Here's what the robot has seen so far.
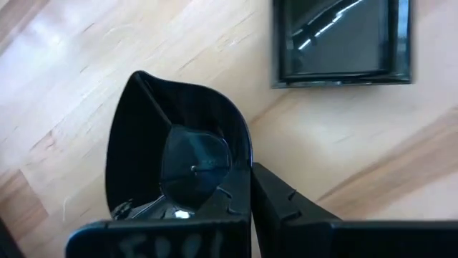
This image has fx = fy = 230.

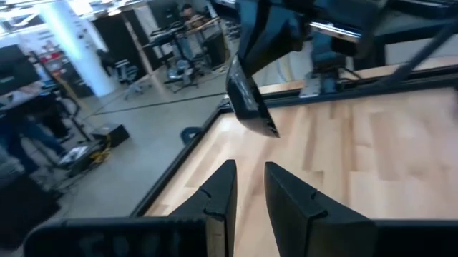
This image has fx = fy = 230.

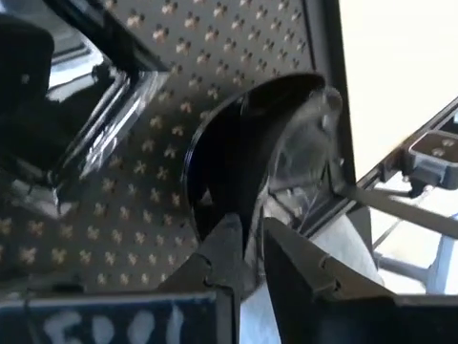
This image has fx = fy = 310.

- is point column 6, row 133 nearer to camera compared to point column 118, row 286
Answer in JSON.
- {"estimate": true}
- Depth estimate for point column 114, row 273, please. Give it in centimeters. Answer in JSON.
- {"estimate_cm": 14.9}
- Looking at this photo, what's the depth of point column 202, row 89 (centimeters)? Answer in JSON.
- {"estimate_cm": 14.8}
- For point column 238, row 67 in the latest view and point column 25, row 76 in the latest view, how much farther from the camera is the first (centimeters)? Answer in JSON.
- {"estimate_cm": 5.4}
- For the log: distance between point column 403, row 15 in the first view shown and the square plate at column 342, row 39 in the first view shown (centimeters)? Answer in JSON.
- {"estimate_cm": 2.6}
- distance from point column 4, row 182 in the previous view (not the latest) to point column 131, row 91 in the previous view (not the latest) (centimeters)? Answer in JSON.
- {"estimate_cm": 365.3}
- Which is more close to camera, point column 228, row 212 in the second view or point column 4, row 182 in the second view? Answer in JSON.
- {"estimate": "point column 228, row 212 in the second view"}
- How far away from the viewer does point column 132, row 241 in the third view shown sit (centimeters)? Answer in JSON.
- {"estimate_cm": 14.9}
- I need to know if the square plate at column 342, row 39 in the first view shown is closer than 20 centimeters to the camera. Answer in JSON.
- {"estimate": true}
